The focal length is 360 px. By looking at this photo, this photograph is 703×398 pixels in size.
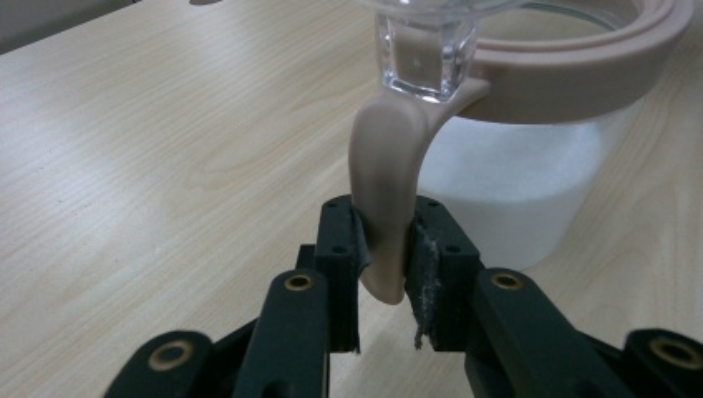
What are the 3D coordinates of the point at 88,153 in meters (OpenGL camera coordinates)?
(-0.170, 0.030, -0.231)

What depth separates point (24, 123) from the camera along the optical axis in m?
0.266

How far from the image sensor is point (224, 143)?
223 mm

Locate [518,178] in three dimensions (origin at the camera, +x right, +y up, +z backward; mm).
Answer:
(51, 6, -110)

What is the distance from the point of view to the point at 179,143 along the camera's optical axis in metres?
0.228

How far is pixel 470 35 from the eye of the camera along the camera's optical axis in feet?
0.234

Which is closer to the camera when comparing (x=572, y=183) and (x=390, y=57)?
(x=390, y=57)

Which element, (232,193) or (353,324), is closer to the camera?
(353,324)

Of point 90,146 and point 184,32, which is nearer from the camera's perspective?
point 90,146

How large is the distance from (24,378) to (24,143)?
185 millimetres

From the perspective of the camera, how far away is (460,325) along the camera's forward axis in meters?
0.078

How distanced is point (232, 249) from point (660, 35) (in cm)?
16.3

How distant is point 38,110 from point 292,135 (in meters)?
0.216

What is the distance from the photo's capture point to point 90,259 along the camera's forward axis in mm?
172

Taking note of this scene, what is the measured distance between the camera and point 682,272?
137 millimetres

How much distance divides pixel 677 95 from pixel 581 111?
0.190 meters

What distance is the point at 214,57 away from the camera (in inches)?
12.08

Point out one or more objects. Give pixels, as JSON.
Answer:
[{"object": "chunky clear hinge block", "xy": [423, 57]}]
